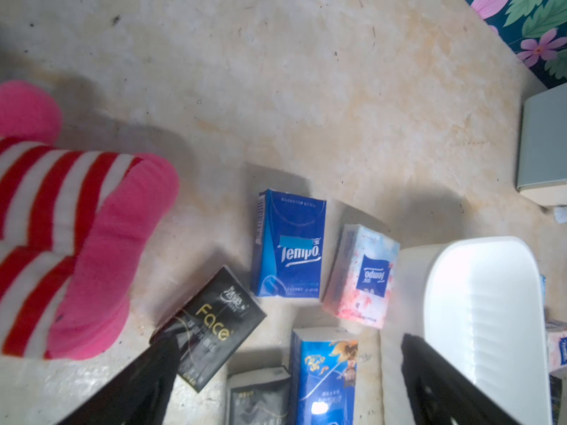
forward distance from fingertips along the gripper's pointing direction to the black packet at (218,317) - 2.0 inches
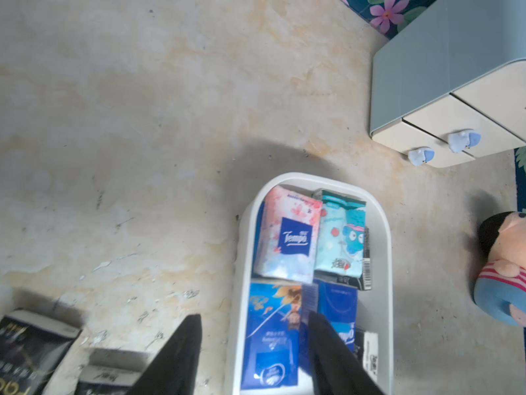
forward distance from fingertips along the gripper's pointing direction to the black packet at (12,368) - 0.8 inches
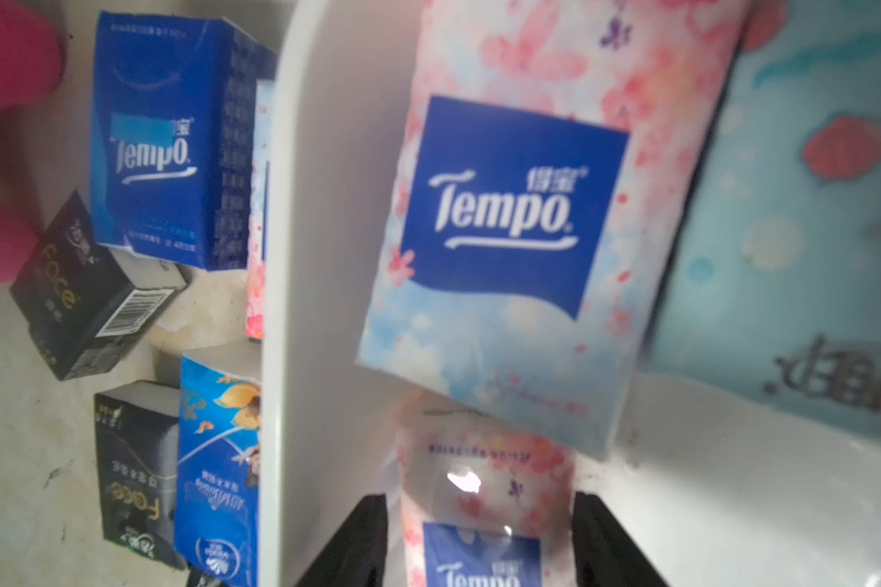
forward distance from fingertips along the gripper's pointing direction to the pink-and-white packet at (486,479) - 0.2 inches
